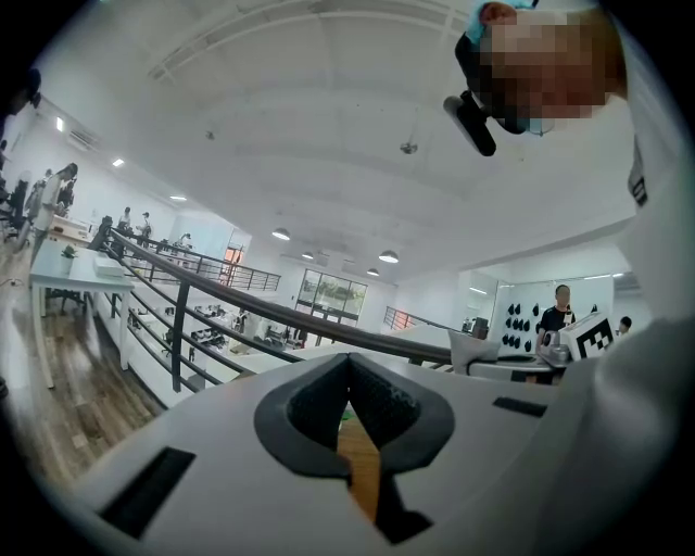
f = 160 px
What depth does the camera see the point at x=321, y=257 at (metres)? 5.857 m
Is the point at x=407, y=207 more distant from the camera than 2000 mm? yes
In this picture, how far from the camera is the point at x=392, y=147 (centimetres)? 229.8 cm
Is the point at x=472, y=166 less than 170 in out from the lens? yes
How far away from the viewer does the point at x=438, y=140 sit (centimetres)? 188.0 cm
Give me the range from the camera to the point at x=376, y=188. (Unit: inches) 131.3 in
